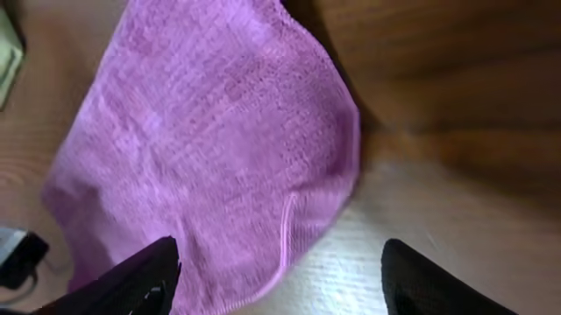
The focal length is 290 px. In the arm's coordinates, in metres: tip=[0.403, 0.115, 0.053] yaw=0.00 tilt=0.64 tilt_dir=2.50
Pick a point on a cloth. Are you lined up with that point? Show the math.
Cloth: at (207, 158)
Where the gripper would land if it went straight down: (342, 214)
Offset right in the picture: about -0.091 m
Offset up in the picture: about 0.027 m
Picture right, in the arm's axes = (cos(yaw), sin(yaw)) = (cos(0.00), sin(0.00)) = (1.000, 0.000)
Picture up, in the arm's axes = (-sin(yaw), cos(yaw)) = (0.000, 1.000)
Move = offset right * picture right + offset up * picture up = -0.091 * (1.000, 0.000) + 0.027 * (0.000, 1.000) = (-0.091, 0.027) m
Goal = tip + move = (0.403, 0.115) + (-0.091, 0.027) = (0.312, 0.142) m
Length of the move = sqrt((-0.091)^2 + 0.027^2) = 0.095 m
Lined up (within 0.02 m)? 0.095 >= 0.02, so no
